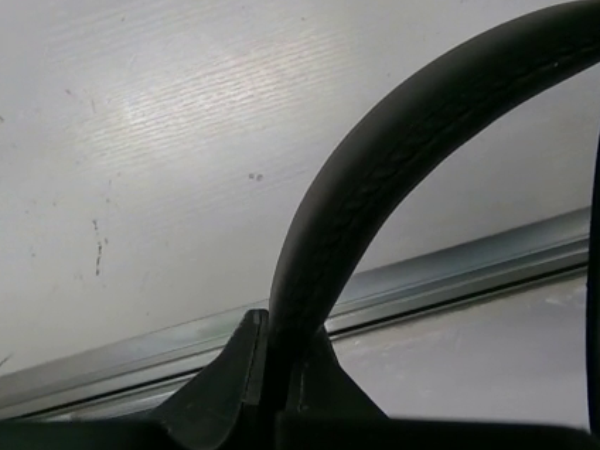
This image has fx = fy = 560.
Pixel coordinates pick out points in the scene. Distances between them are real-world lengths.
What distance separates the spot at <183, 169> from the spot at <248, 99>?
6.3 cm
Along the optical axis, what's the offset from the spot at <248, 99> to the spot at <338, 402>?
-27.4 cm
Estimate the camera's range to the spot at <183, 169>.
37.2 cm
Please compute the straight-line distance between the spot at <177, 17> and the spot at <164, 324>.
20.6 cm
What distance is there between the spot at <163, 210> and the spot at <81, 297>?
9.2 cm
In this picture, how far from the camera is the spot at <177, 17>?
35.2 cm
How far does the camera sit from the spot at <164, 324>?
39.9 cm
